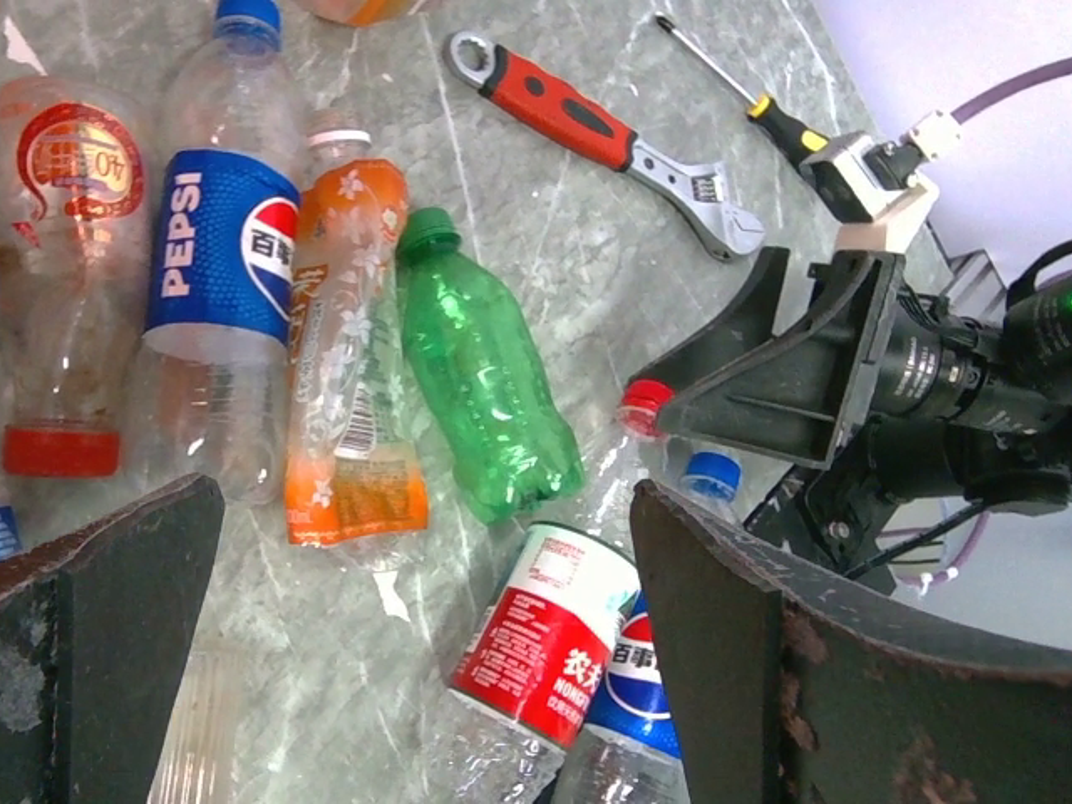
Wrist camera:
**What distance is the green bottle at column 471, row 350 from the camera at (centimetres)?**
33.5 cm

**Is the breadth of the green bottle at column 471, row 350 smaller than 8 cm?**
yes

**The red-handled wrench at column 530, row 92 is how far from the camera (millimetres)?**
430 mm

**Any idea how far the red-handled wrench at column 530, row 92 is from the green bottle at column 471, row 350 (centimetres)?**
19.1 cm

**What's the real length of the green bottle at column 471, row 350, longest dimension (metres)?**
0.158 m

